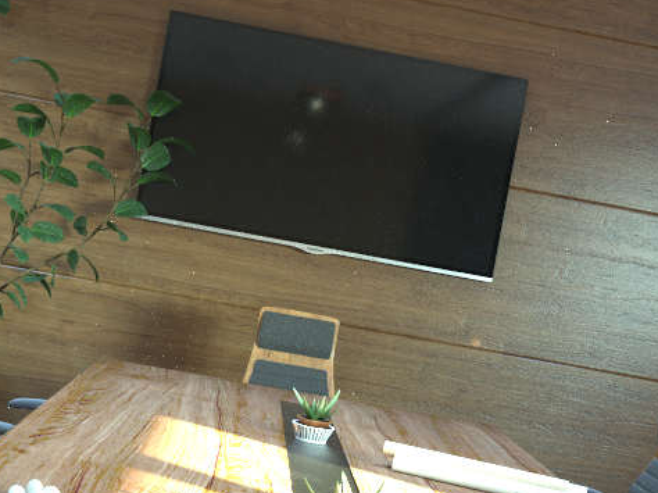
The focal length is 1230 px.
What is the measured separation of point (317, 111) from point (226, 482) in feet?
12.6

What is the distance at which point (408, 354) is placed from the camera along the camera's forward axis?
22.8ft

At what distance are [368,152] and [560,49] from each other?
4.09ft

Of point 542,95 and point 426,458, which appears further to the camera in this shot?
point 542,95

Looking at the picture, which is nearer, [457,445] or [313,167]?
[457,445]

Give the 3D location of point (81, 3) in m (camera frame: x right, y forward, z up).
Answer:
(-1.37, 6.82, 1.34)

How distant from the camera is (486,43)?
22.8 ft

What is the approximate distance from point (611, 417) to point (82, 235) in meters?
3.15

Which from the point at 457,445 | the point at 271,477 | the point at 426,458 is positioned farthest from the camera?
the point at 457,445

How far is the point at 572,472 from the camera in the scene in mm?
7005

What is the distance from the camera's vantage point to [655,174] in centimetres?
701

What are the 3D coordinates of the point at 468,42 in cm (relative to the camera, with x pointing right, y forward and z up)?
(79, 694, 115)

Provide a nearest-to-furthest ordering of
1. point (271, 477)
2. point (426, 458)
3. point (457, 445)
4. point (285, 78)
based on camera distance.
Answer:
point (271, 477) → point (426, 458) → point (457, 445) → point (285, 78)

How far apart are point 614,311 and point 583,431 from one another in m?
0.70

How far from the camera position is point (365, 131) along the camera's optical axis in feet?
22.5

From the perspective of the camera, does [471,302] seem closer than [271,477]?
No

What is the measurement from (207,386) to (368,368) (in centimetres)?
198

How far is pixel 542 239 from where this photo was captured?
6.98 meters

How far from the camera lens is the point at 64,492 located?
9.24 ft

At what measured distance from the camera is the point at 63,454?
10.6 feet

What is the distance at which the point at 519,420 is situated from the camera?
275 inches

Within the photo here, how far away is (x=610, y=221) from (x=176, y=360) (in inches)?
101

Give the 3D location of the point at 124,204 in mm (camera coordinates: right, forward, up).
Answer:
(-1097, 6605, 223)
